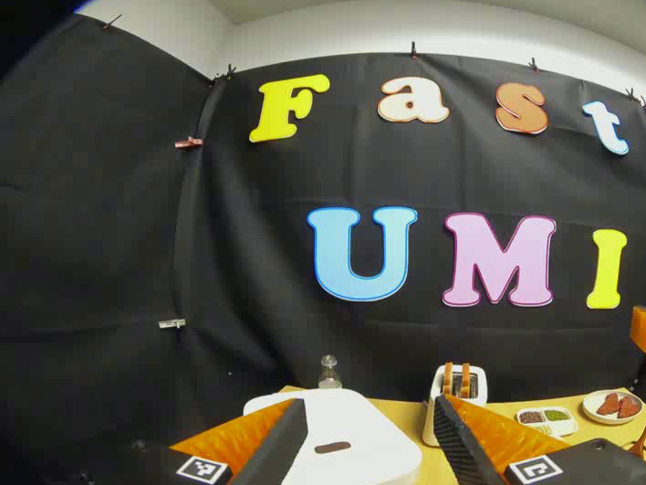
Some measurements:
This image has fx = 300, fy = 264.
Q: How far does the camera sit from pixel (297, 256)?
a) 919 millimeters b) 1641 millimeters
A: a)
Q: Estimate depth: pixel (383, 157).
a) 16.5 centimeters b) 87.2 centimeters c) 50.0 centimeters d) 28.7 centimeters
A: b)
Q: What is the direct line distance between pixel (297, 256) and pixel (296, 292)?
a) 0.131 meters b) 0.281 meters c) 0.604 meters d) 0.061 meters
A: a)
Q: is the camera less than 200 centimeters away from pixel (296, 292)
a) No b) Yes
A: b)
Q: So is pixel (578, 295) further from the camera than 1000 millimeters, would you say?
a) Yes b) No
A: b)
